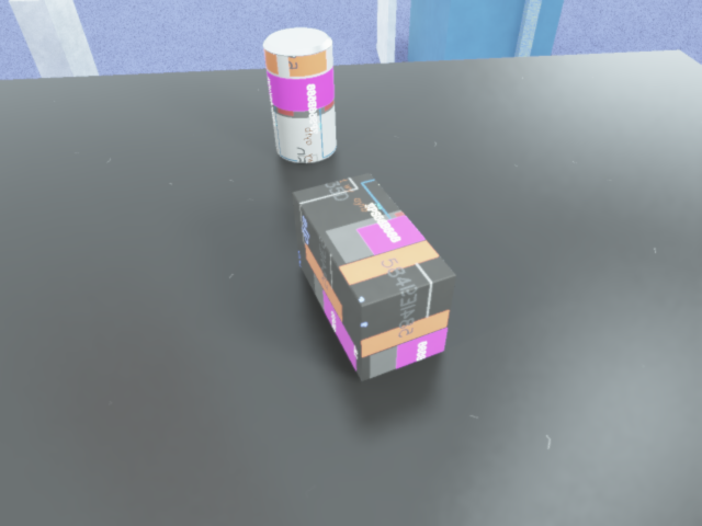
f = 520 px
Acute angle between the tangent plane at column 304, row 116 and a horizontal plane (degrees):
90
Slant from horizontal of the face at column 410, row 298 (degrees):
90
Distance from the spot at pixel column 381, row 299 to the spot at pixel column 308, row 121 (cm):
27.7
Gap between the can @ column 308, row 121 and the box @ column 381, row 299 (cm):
14.4
